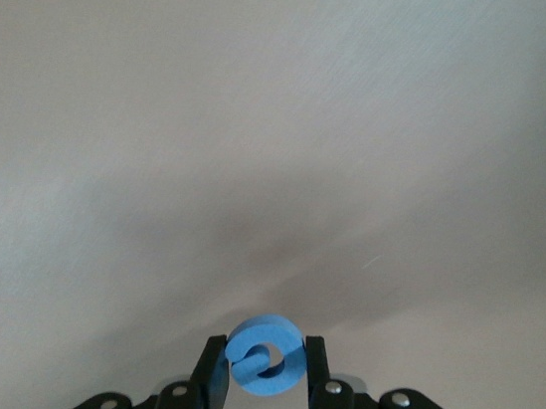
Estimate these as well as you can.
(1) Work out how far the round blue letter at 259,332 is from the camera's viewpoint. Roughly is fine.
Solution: approx. 0.15 metres
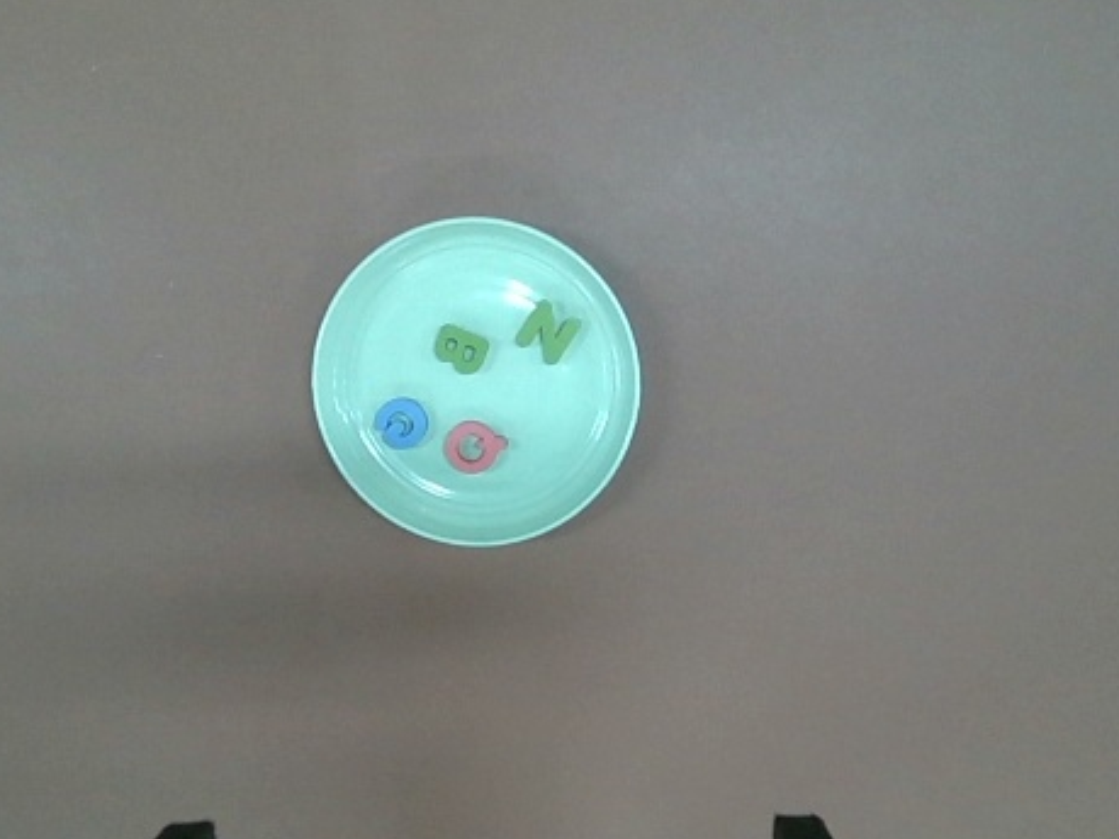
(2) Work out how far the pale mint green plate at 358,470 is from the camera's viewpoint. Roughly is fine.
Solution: approx. 0.59 metres
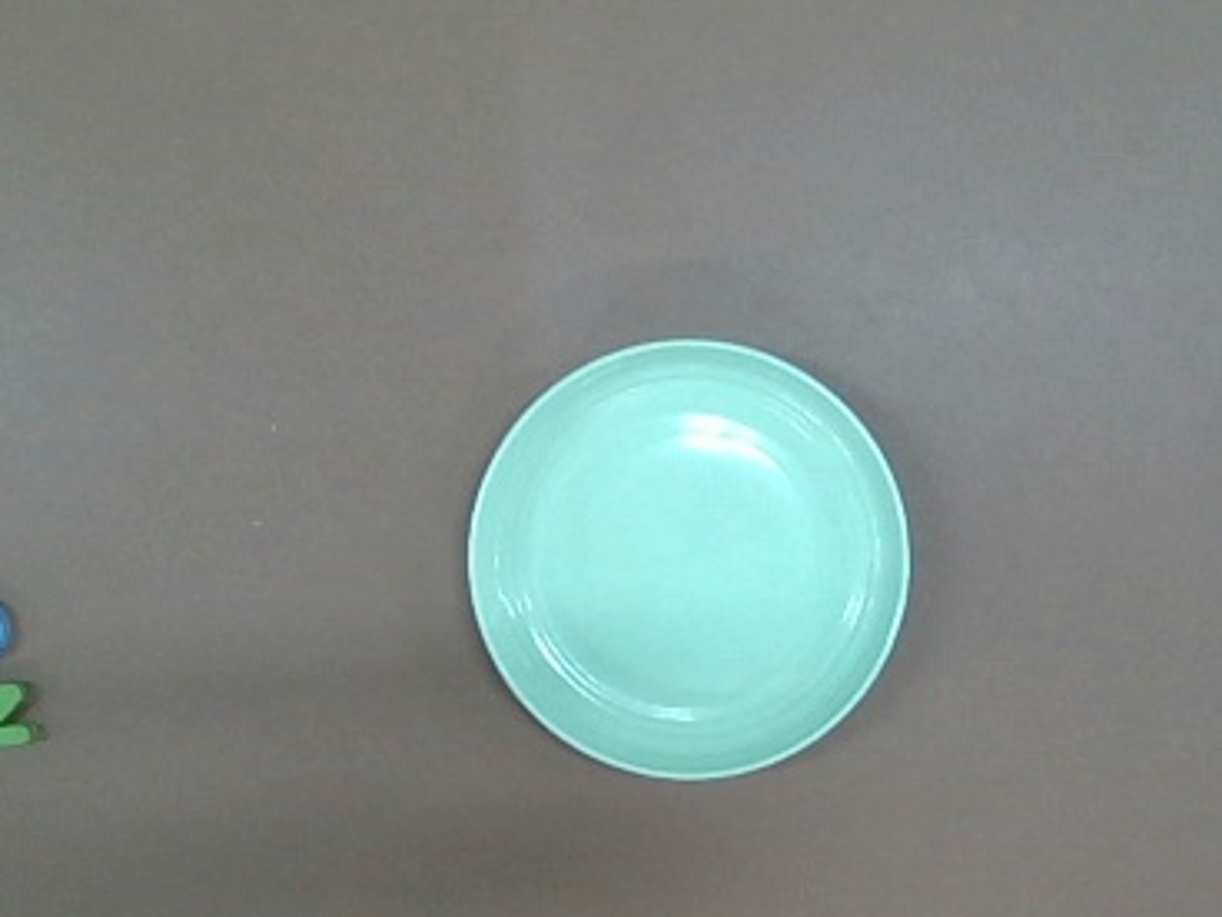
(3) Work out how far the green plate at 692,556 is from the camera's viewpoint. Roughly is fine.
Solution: approx. 0.60 metres
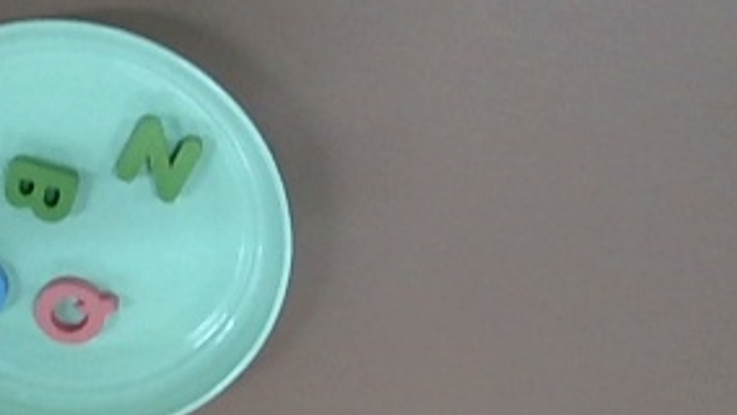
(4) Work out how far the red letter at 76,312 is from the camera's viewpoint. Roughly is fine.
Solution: approx. 0.47 metres
